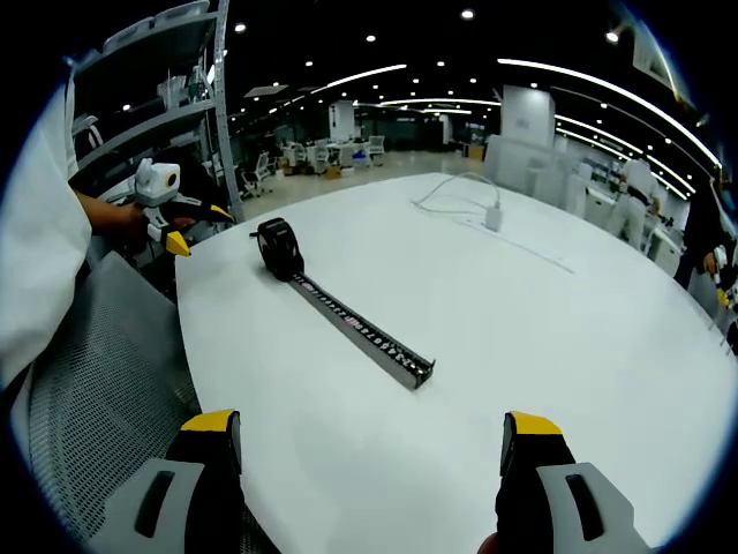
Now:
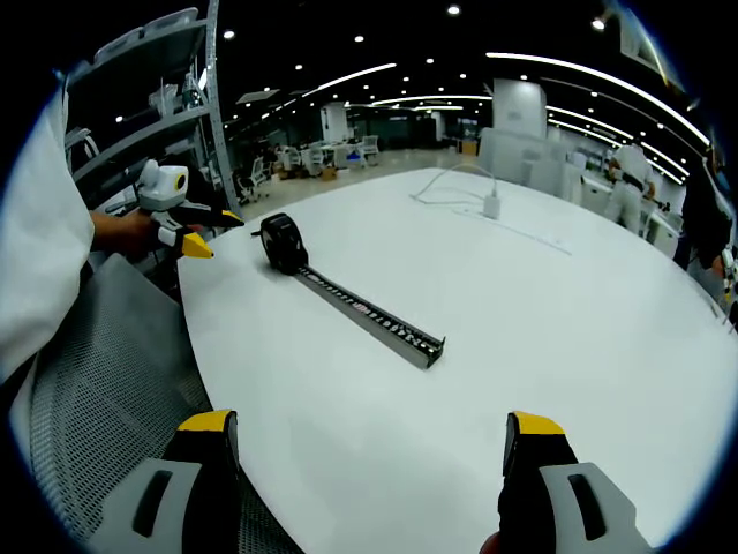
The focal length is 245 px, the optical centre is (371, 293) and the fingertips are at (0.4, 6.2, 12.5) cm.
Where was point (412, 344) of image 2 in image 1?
[401, 364]
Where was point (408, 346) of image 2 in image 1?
[398, 366]
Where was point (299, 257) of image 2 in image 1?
[294, 264]
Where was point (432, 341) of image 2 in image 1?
[422, 362]
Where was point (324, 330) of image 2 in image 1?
[315, 343]
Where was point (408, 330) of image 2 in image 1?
[399, 349]
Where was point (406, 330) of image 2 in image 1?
[397, 349]
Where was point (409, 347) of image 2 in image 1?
[399, 367]
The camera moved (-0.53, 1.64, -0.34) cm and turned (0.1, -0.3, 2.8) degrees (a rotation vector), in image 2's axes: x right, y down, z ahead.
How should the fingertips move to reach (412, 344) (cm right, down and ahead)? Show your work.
Same point in image 1: (401, 364)
Lens distortion: small
Without the rotation = (401, 364) rotated by (-0.1, 0.3, -2.8) degrees = (406, 363)
Disparity in y = 363 − 344 = 19 px
Pixels from centre = 363 − 293 = 70 px
Depth = (focal length × move down − pixels from centre × move ahead) / disparity = (245 × 1.64 − 70 × (-0.34)) / 19 = (401.8 − (-23.8)) / 19 = 425.6 / 19 = 22.4 cm
Right of the camera = (x − centre x) × depth / focal length = (412 − 371) × 22.4 / 245 = 3.7 cm
Down from the camera = (y − centre y) × depth / focal length = (344 − 293) × 22.4 / 245 = 4.7 cm
From the fingertips = (right, down, depth) − fingertips = (3.7, 4.7, 22.4) − (0.4, 6.2, 12.5) = (3.3, -1.5, 9.9) cm
Between the fingers? no
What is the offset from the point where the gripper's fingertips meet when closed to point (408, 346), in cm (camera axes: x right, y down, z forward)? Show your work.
Same point in image 1: (398, 366)
Lens distortion: small
Without the rotation = (398, 366) rotated by (-0.1, 0.3, -2.8) degrees = (403, 365)
Disparity in y = 365 − 346 = 19 px
Pixels from centre = 365 − 293 = 72 px
Depth = (focal length × move down − pixels from centre × move ahead) / disparity = (245 × 1.64 − 72 × (-0.34)) / 19 = (401.8 − (-24.48)) / 19 = 426.28 / 19 = 22.4 cm
Right of the camera ≈ 3.5 cm
Down from the camera ≈ 5.0 cm
From the fingertips = (right, down, depth) − fingertips = (3.5, 5.0, 22.4) − (0.4, 6.2, 12.5) = (3.1, -1.2, 9.9) cm
Between the fingers? no
